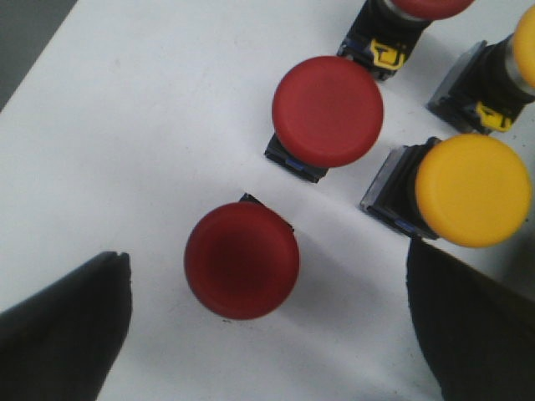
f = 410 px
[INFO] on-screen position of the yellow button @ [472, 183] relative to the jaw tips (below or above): above
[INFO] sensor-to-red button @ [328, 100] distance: 14.0 centimeters
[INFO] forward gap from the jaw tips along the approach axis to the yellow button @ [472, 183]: 3.2 centimeters
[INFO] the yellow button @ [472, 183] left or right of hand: right
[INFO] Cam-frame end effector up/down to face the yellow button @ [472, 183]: up
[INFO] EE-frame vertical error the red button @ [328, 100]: 4.9 centimeters up
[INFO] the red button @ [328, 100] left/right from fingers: 2.1 centimeters to the right
